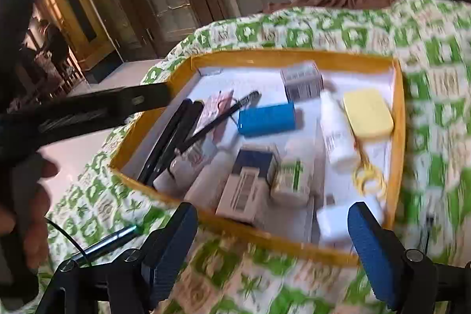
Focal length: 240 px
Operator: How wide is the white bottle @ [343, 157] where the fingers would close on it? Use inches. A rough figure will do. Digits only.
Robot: 1
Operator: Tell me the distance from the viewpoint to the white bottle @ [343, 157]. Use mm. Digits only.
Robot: 205
